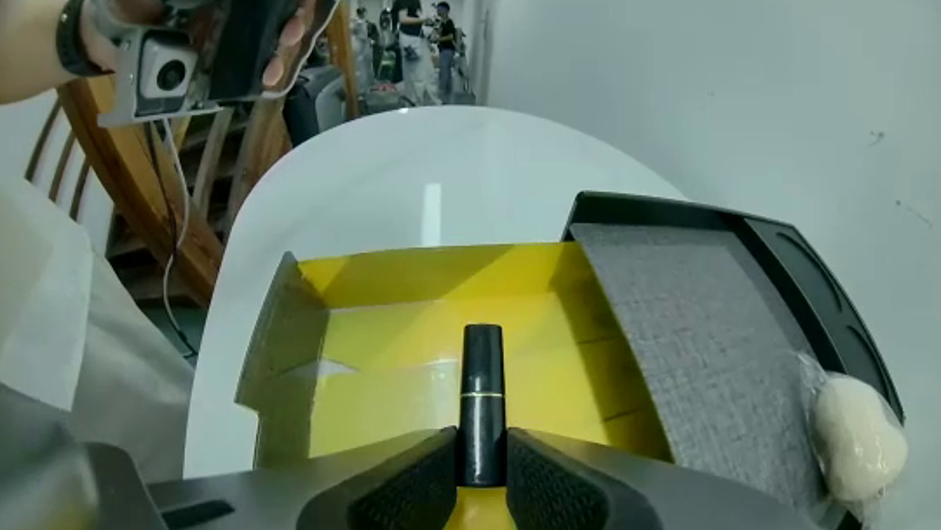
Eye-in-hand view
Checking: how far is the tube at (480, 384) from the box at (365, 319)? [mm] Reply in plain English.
The box lies at a distance from the tube of about 84 millimetres.
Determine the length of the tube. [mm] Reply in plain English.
The estimated length of the tube is 78 millimetres.
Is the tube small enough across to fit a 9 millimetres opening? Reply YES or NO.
NO
